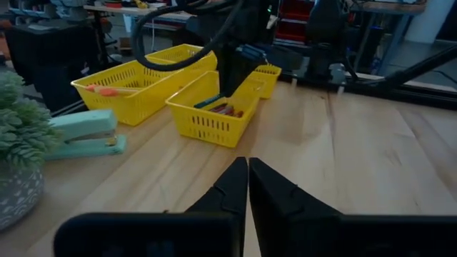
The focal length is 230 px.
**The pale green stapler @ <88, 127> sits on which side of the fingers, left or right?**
left

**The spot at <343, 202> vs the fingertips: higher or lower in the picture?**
Lower

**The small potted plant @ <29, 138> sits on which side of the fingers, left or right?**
left

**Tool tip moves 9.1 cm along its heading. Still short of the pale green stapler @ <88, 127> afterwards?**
Yes

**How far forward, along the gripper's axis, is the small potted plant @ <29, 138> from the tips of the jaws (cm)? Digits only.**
7.3

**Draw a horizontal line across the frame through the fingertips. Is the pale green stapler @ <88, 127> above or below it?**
Above

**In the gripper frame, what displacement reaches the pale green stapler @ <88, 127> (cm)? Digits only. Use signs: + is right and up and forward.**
[-18.0, -3.4, 16.1]

